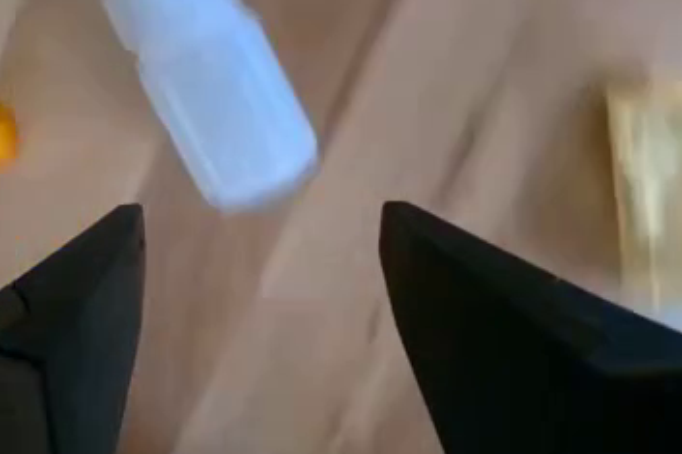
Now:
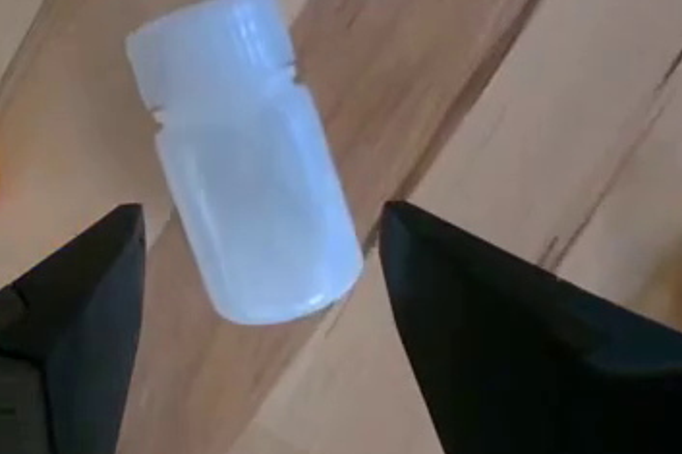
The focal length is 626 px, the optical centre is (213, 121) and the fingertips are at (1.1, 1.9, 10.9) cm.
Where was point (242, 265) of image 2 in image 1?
[225, 164]
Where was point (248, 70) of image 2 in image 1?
[202, 8]
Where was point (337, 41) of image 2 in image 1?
out of view
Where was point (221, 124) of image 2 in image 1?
[188, 54]
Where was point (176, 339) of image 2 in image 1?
[182, 235]
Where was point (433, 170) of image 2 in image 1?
[369, 67]
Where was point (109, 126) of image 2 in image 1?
[99, 68]
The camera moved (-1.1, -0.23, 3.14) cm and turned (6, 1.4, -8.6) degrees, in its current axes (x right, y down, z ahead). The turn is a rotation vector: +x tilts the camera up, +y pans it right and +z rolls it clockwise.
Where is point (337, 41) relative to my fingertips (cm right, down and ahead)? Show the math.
Match in image 1: out of view, so can't triangulate
Estimated depth ≈ 14.1 cm
Right of the camera = (x − centre x) × depth ÷ focal length = (337 − 213) × 14.1 ÷ 626 = 2.8 cm
Down from the camera = (y − centre y) × depth ÷ focal length = (41 − 121) × 14.1 ÷ 626 = -1.8 cm
Offset = (right, down, depth) − fingertips = (2.8, -1.8, 14.1) − (1.1, 1.9, 10.9) = (1.7, -3.7, 3.2) cm
Between the fingers? no
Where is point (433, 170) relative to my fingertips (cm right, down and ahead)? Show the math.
Match in image 1: (369, 67)
Lens distortion: small
Corrected for the turn = (369, 67) rotated by (-6, -1.4, 8.6) degrees = (354, 155)
Shift in x = 354 − 433 = -79 px
Pixels from centre = 354 − 213 = 141 px
Depth = (focal length × move right − pixels from centre × move ahead) ÷ shift = (626 × (-1.1) − 141 × 3.14) ÷ (-79) = (-688.6 − 442.74) ÷ (-79) = -1131.34 ÷ (-79) = 14.3 cm
Right of the camera = (x − centre x) × depth ÷ focal length = (433 − 213) × 14.3 ÷ 626 = 5.0 cm
Down from the camera = (y − centre y) × depth ÷ focal length = (170 − 121) × 14.3 ÷ 626 = 1.1 cm
Offset = (right, down, depth) − fingertips = (5.0, 1.1, 14.3) − (1.1, 1.9, 10.9) = (3.9, -0.8, 3.4) cm
Between the fingers? no
